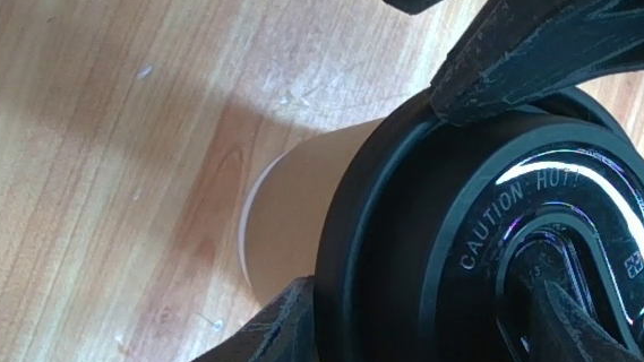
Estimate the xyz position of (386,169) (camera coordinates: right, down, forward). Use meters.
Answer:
(0.012, -0.002, 0.133)

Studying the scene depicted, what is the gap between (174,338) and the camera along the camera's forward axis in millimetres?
216

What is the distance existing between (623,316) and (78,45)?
0.150 m

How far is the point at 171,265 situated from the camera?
0.702ft

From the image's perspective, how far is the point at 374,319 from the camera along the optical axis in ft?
0.433

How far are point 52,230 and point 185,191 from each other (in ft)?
0.116

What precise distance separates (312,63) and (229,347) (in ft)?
0.446

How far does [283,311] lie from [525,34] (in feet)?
0.192

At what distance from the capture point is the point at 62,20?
19.9 cm

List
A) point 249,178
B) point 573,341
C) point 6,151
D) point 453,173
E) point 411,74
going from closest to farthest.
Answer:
point 573,341 → point 453,173 → point 6,151 → point 249,178 → point 411,74

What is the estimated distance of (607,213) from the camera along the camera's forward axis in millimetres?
144

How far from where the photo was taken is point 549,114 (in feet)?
0.450

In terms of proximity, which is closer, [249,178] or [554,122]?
[554,122]

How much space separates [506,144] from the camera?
0.424 ft

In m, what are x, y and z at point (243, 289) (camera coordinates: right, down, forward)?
(-0.022, 0.032, 0.223)

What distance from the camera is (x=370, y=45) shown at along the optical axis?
0.236m

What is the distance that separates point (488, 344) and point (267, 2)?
0.422ft

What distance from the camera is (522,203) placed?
0.134m

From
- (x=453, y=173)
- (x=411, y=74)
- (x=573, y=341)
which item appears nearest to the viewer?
(x=573, y=341)

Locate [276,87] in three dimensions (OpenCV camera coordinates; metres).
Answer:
(-0.012, -0.028, 0.224)

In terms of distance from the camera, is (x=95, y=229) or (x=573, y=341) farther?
(x=95, y=229)

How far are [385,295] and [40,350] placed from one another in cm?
11.2

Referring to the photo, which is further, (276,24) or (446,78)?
(276,24)
